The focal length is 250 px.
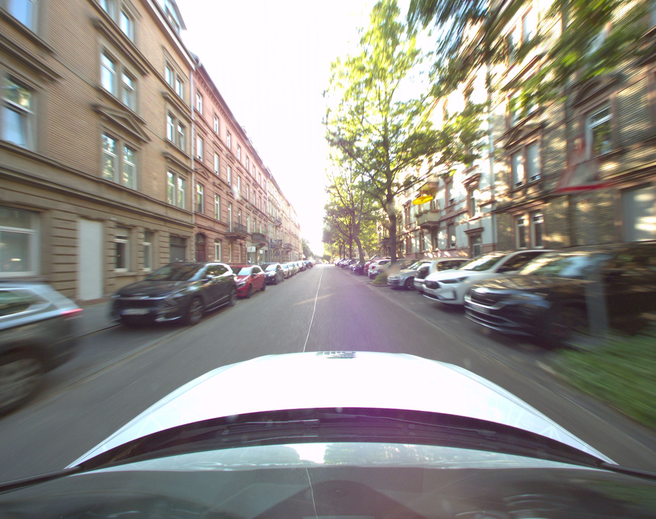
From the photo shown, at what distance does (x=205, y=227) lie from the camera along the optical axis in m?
18.3

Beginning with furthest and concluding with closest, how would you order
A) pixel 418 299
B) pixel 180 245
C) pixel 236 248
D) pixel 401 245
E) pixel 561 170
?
1. pixel 401 245
2. pixel 236 248
3. pixel 180 245
4. pixel 418 299
5. pixel 561 170

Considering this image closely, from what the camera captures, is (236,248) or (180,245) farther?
(236,248)

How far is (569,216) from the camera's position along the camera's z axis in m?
11.0

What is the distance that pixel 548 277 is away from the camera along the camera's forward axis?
3.97 meters

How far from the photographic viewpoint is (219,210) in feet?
69.8

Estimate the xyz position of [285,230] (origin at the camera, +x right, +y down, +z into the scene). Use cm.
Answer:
(-1043, -597, 5395)

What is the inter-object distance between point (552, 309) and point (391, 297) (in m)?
6.03

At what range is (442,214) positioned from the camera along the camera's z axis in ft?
75.3

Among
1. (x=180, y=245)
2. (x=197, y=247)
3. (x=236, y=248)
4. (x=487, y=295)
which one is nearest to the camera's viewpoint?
(x=487, y=295)

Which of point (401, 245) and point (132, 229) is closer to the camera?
point (132, 229)

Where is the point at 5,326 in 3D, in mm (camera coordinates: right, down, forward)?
(-3574, 738, 2685)

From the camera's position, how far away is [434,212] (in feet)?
74.7

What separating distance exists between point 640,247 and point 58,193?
582 inches

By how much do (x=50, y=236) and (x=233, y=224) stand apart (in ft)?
53.8

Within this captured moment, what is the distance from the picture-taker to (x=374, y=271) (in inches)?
652

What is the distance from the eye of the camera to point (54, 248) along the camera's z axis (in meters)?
7.95

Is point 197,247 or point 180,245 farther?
point 197,247

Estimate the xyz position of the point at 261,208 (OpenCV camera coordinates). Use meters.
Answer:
(-10.11, -6.90, 34.97)

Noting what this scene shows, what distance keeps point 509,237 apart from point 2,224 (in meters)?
21.5

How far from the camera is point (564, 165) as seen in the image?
11.1ft

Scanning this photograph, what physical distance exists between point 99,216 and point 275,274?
9431mm

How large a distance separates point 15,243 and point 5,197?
61.6 inches
